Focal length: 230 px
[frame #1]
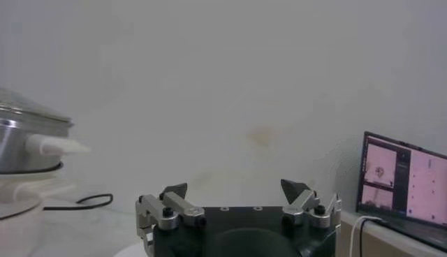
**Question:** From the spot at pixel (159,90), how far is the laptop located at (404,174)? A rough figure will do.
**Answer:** about 32in

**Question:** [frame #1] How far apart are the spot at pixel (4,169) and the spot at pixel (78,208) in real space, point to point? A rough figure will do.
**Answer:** about 12in

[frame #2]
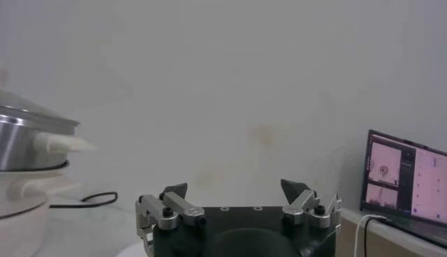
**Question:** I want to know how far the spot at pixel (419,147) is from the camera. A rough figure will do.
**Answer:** about 29in

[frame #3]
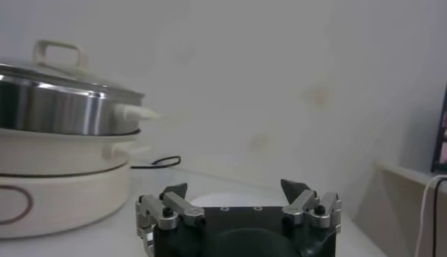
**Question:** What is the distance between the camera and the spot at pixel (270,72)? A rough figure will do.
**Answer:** about 29in

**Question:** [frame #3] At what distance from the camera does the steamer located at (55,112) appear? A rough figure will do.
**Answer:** about 11in

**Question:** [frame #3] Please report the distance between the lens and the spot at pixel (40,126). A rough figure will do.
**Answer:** about 11in

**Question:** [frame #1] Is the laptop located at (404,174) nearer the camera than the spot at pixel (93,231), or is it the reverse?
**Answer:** the spot at pixel (93,231)

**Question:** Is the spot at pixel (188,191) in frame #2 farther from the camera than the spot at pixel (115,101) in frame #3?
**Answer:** yes

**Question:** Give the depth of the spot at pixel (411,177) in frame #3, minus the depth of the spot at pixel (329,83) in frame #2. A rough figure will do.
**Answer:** -9in

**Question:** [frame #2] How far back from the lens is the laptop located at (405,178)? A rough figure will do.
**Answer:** about 28in

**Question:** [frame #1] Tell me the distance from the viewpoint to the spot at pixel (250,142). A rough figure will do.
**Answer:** about 30in

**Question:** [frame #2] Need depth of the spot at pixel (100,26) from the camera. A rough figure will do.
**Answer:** about 28in

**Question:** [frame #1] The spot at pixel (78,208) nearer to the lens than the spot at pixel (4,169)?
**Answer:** no

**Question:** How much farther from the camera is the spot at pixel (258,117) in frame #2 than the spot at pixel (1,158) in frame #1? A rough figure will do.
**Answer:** 20in

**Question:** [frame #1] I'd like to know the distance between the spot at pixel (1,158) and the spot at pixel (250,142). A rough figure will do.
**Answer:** about 23in

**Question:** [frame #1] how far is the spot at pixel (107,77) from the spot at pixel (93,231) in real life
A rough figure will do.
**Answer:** about 17in

